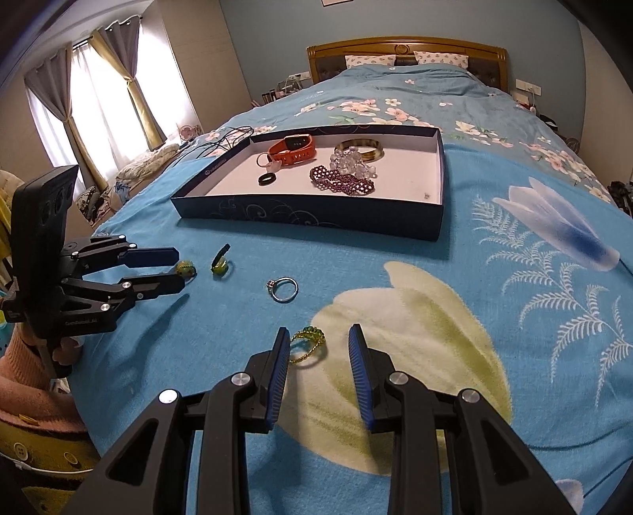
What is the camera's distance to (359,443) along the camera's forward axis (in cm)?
9.1

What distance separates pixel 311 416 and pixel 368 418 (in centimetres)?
4.9

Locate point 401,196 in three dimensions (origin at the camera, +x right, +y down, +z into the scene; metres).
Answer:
(0.076, -0.071, 0.203)

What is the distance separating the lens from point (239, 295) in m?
0.167

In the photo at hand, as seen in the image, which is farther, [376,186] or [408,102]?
[408,102]

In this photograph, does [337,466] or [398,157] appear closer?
[337,466]

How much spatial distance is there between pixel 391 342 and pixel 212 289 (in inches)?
5.36

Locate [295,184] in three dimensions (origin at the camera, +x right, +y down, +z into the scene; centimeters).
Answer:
(-2.5, -9.9, 25.4)

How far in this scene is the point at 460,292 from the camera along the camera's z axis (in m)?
0.130

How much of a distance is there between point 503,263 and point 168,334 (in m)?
0.252

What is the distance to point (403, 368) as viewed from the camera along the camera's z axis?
11.1 centimetres

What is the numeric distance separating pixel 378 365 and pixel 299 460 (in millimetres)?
62

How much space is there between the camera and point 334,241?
18.3 cm

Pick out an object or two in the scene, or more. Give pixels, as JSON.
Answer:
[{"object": "green beaded ring", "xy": [307, 344]}]

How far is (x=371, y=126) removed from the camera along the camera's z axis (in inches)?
10.77

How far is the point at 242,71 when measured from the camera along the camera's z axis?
203.8 centimetres

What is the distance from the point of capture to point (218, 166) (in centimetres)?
31.3

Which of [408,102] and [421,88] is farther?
[421,88]
